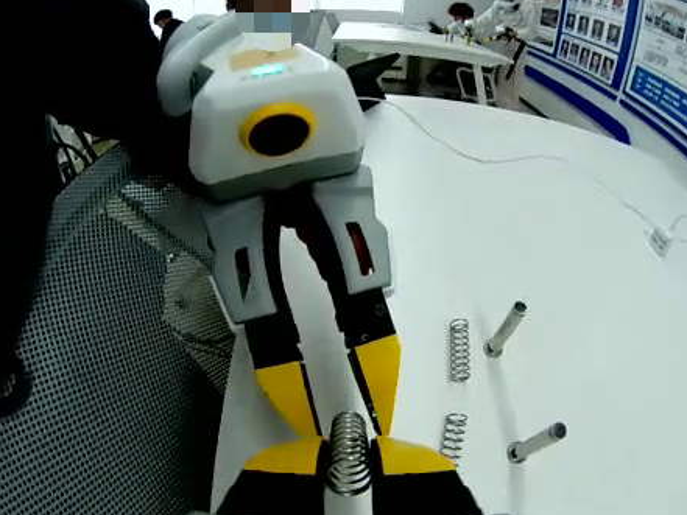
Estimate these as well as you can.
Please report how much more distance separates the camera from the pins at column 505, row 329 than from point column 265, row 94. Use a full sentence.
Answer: Along the optical axis, the pins at column 505, row 329 lie beyond point column 265, row 94 by 11.9 centimetres.
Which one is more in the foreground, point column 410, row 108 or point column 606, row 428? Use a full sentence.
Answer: Weighing point column 410, row 108 against point column 606, row 428 for camera distance, the nearer is point column 606, row 428.
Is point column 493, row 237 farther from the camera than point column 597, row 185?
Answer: no
